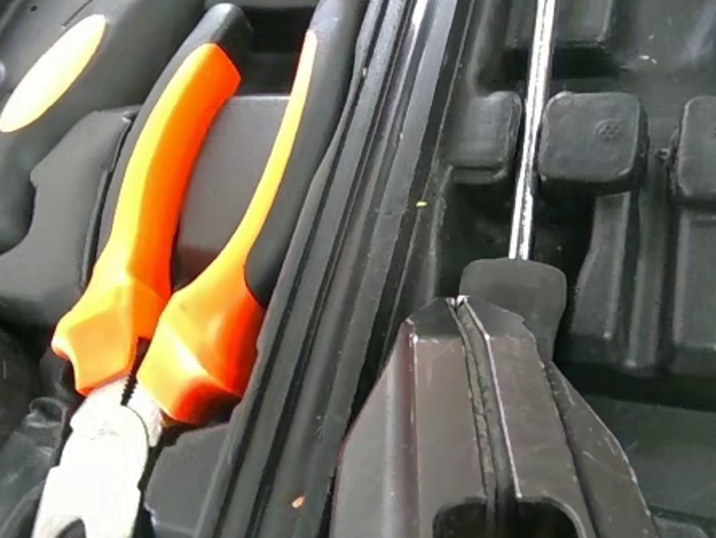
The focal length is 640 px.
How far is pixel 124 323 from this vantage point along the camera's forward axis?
12.6cm

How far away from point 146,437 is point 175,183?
0.057 metres

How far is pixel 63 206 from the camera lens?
14.7 cm

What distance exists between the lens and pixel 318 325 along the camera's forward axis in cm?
11.0

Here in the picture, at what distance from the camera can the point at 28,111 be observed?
6.37 inches

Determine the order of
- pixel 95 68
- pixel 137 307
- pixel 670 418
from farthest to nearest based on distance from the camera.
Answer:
pixel 95 68
pixel 137 307
pixel 670 418

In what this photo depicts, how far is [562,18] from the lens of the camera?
0.139m

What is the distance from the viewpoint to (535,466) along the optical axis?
2.37 inches

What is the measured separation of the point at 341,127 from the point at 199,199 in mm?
37

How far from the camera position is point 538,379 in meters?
0.071

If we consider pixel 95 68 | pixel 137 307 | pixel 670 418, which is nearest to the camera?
pixel 670 418

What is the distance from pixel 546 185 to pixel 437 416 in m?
0.065

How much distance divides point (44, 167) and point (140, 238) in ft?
0.133

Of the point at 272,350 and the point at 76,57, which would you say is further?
the point at 76,57

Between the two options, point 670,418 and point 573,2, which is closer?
point 670,418

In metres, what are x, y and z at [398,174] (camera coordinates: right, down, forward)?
(0.008, -0.018, 0.119)

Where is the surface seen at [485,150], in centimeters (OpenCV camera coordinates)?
(2.5, -2.3, 12.3)

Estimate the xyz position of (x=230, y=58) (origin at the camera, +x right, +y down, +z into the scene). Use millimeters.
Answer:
(-31, -52, 162)

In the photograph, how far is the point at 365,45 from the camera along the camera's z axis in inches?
5.37

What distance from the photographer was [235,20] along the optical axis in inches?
6.48

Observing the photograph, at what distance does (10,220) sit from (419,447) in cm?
12.7

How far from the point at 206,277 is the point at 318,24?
0.064 meters

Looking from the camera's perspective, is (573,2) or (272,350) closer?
(272,350)
